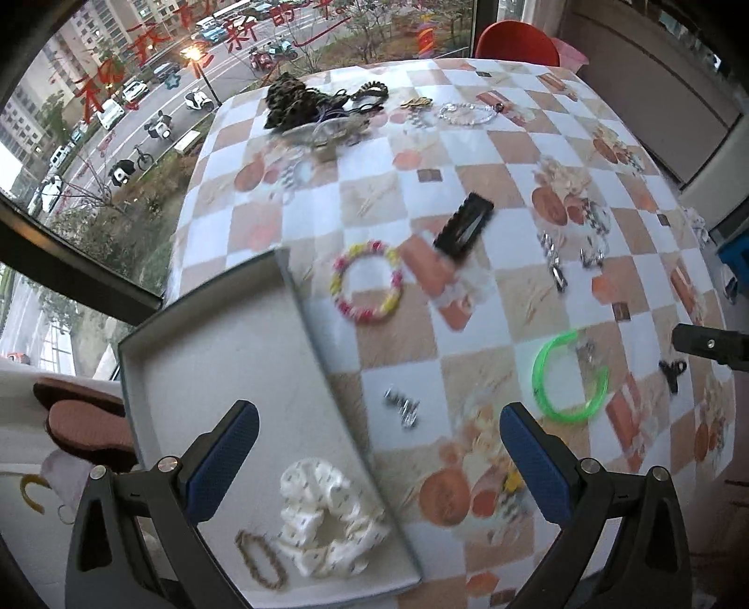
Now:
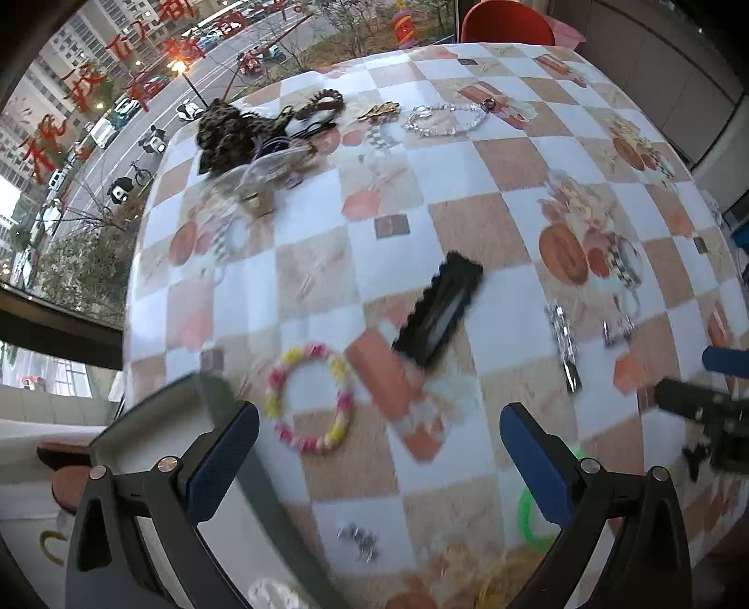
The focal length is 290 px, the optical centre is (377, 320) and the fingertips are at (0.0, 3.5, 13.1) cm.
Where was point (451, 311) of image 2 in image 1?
[472, 228]
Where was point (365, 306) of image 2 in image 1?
[412, 221]
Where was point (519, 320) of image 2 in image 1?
[519, 239]
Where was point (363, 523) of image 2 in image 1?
[405, 388]
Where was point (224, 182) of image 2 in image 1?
[292, 134]
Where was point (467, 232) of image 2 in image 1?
[482, 184]
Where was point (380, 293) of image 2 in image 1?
[422, 214]
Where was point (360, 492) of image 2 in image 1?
[405, 357]
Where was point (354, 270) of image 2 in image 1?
[403, 199]
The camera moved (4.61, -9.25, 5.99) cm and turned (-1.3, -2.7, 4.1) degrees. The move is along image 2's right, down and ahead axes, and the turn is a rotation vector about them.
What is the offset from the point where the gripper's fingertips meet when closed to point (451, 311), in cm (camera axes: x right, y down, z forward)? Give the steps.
Same point in image 1: (472, 228)
Lens distortion: too large to triangulate
Depth ≈ 18.3 cm
Right of the camera = (x - centre x) * depth / focal length = (451 - 377) * 18.3 / 290 = 4.7 cm
Down from the camera = (y - centre y) * depth / focal length = (311 - 320) * 18.3 / 290 = -0.6 cm
Offset = (right, down, depth) - fingertips = (4.7, -0.6, 18.3) - (0.0, 3.5, 13.1) = (4.7, -4.1, 5.2) cm
Between the fingers? no
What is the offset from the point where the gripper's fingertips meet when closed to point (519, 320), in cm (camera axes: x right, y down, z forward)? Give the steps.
Same point in image 1: (519, 239)
Lens distortion: too large to triangulate
Depth ≈ 17.9 cm
Right of the camera ≈ 9.6 cm
Down from the camera ≈ 0.0 cm
Offset = (right, down, depth) - fingertips = (9.6, 0.0, 17.9) - (0.0, 3.5, 13.1) = (9.6, -3.5, 4.8) cm
Between the fingers? no
